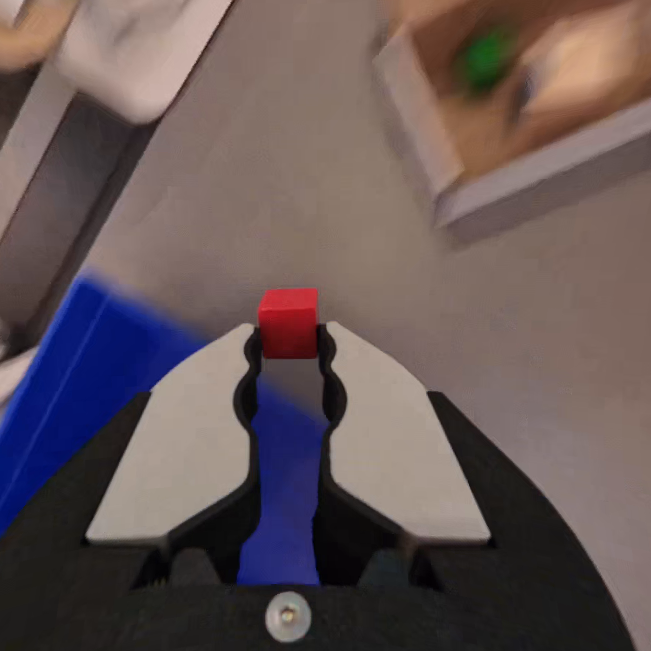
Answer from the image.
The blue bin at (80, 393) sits 267 millimeters from the camera.
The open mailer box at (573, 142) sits 239 millimeters from the camera.
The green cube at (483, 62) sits 268 millimeters from the camera.
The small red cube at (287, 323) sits 126 millimeters from the camera.
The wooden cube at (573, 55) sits 242 millimeters from the camera.
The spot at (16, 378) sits 330 millimeters from the camera.
